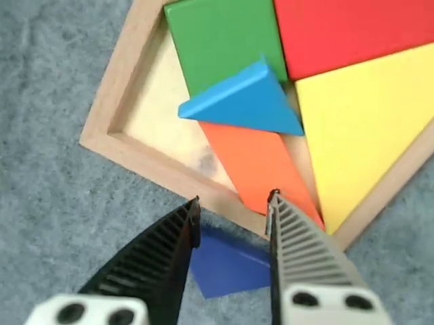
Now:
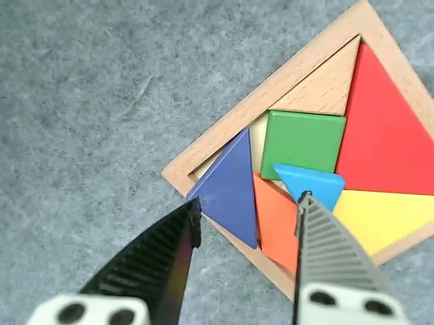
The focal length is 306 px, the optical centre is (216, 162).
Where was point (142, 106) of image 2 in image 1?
[34, 61]
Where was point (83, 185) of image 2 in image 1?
[13, 183]
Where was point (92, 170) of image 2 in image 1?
[14, 160]
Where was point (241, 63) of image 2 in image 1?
out of view
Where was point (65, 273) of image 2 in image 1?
[39, 293]
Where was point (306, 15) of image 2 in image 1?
out of view
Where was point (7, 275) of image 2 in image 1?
out of view
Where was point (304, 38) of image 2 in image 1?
out of view
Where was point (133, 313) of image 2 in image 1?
on the gripper
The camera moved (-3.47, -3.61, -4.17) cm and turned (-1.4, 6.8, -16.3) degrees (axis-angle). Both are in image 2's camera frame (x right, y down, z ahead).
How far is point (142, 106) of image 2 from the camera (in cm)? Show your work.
Same point in image 1: (34, 61)
Lens distortion: small
With the camera's turn undone = (34, 61) rotated by (1.4, -6.8, 16.3) degrees = (20, -12)
Parallax in x = 20 - 142 = -122 px
Pixels from centre = 20 - 216 = -196 px
Depth = (focal length * move right - pixels from centre * move ahead) / parallax = (306 * (-3.47) - (-196) * (-4.17)) / (-122) = (-1061.82 - 817.32) / (-122) = -1879.14 / (-122) = 15.4 cm
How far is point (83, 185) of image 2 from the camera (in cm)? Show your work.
Same point in image 1: (13, 183)
Lens distortion: small
With the camera's turn undone = (13, 183) rotated by (1.4, -6.8, 16.3) degrees = (-40, 108)
Parallax in x = -40 - 83 = -123 px
Pixels from centre = -40 - 216 = -256 px
Depth = (focal length * move right - pixels from centre * move ahead) / parallax = (306 * (-3.47) - (-256) * (-4.17)) / (-123) = (-1061.82 - 1067.52) / (-123) = -2129.34 / (-123) = 17.3 cm
